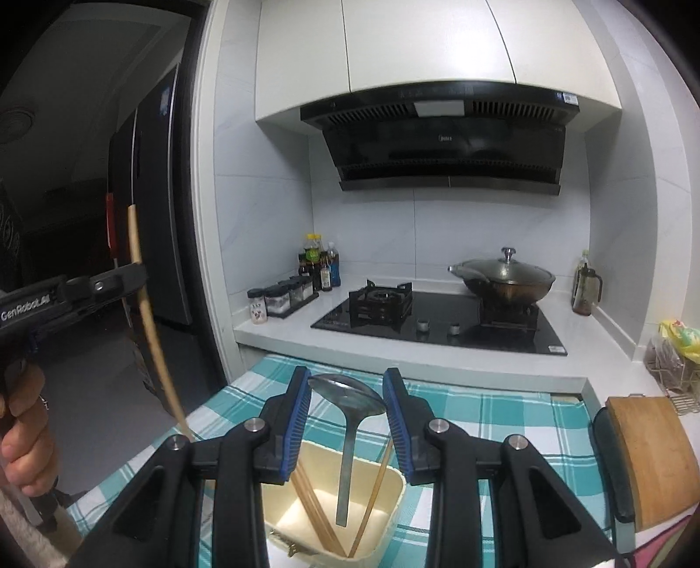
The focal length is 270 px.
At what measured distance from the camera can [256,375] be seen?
672 mm

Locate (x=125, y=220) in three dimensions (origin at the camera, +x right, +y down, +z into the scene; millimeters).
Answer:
(-1095, -409, 958)

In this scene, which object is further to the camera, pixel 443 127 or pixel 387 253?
pixel 387 253

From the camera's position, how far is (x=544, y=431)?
14.87 inches

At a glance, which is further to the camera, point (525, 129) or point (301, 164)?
point (301, 164)

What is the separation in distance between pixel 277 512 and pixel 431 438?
34.4 centimetres

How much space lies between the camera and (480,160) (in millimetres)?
745

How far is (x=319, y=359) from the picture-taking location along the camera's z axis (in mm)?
710

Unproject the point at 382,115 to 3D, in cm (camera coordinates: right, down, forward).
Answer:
(12.1, -61.8, 72.4)

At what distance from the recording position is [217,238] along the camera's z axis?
734mm

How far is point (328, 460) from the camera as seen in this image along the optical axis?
0.975 ft

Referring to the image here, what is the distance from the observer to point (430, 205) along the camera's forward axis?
3.296 feet

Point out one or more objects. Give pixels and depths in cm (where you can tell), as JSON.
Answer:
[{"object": "black gas hob", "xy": [436, 318], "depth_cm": 80.9}, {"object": "wooden cutting board", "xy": [652, 454]}, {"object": "teal checked cloth", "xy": [503, 419], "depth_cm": 44.0}, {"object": "lidded wok", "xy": [507, 280], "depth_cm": 61.5}, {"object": "dark fridge", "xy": [148, 195], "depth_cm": 79.5}, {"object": "cream box", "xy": [394, 490], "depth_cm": 25.9}]

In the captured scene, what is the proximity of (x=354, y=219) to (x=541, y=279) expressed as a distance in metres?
0.815

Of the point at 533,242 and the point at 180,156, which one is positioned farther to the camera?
the point at 533,242

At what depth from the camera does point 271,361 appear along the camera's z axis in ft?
2.405

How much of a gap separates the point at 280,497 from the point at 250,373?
44.2 centimetres

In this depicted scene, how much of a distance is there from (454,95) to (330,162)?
69.4cm
